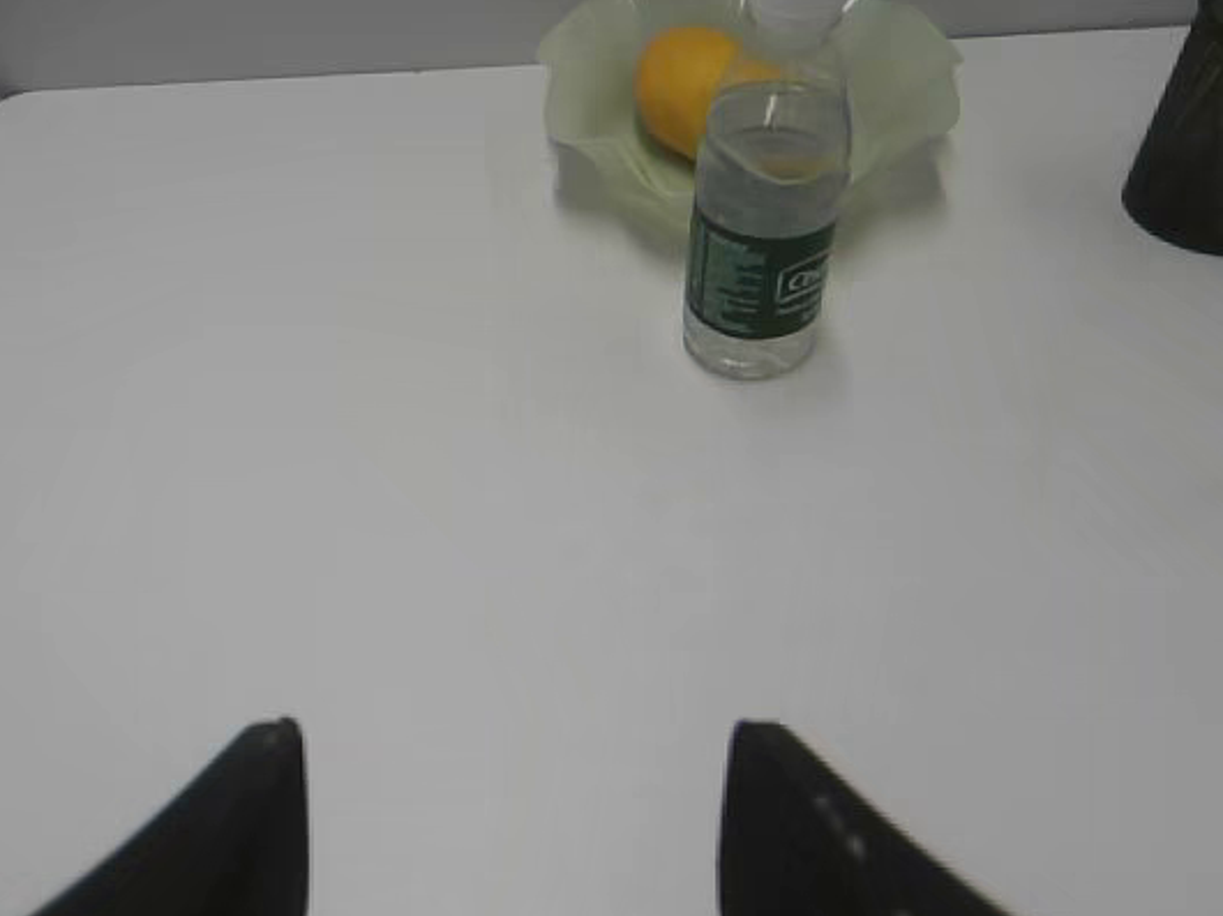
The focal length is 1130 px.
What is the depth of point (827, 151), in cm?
42.7
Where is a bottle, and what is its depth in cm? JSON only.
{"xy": [774, 148], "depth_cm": 42.6}
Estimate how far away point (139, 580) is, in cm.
44.5
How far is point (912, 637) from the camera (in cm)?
40.8
